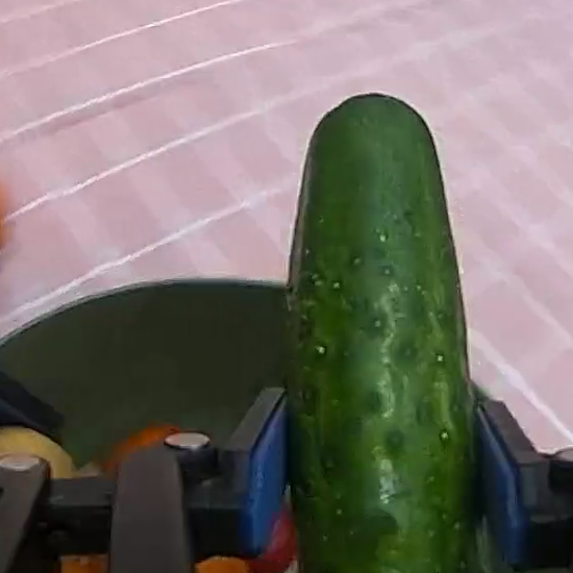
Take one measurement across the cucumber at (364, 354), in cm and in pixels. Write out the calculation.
Physical size: about 3.1 cm
Endpoints: (288, 361), (467, 345)
Apparent size = sqrt((467 - 288)^2 + (361 - 345)^2) = 180 px
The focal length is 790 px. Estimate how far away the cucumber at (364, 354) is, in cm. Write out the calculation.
Depth = focal length * physical size / apparent size = 790 * 3.1 / 180 = 13.6 cm
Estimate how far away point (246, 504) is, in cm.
9.3
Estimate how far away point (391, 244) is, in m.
0.138
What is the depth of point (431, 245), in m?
0.143
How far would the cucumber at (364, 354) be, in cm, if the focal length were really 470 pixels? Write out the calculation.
Depth = focal length * physical size / apparent size = 470 * 3.1 / 180 = 8.1 cm
